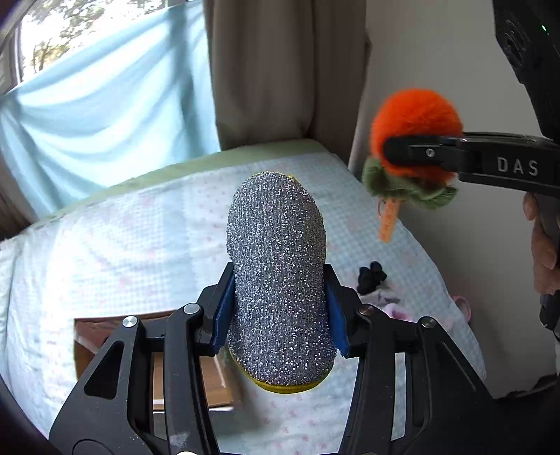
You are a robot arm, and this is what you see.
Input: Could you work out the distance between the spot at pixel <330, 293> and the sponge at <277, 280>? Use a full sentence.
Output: The real-world distance between the spot at pixel <330, 293> and the sponge at <277, 280> is approximately 2.5 cm.
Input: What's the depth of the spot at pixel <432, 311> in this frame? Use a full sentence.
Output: From where the picture was taken, the spot at pixel <432, 311> is about 36.0 cm away.
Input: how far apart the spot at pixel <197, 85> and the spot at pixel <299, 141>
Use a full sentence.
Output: The spot at pixel <197, 85> and the spot at pixel <299, 141> are 50.2 cm apart.
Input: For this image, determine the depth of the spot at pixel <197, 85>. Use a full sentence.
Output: In camera coordinates, the spot at pixel <197, 85> has a depth of 74.1 cm.
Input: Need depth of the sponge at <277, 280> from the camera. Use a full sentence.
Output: Relative to the camera, the sponge at <277, 280> sits at a depth of 8.8 cm.
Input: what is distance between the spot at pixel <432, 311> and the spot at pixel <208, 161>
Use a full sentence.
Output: Going straight from the spot at pixel <432, 311> to the spot at pixel <208, 161> covers 81.6 cm.
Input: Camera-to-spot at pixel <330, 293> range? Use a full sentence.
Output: The image puts the spot at pixel <330, 293> at a depth of 9.0 cm.
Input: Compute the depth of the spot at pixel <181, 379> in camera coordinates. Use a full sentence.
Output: The spot at pixel <181, 379> has a depth from the camera of 4.2 cm.
